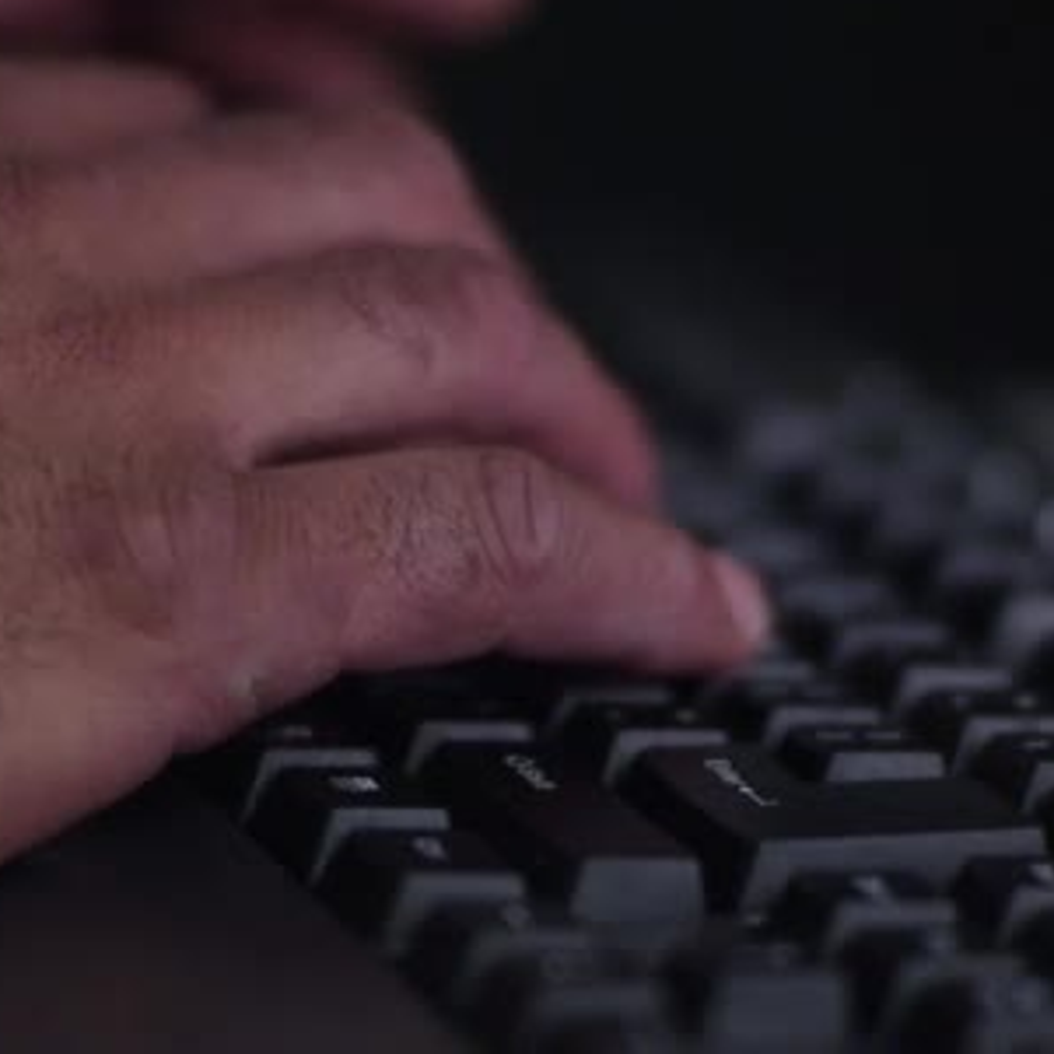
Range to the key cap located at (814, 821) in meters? The key cap located at (814, 821) lies at roughly 0.326 m from the camera.
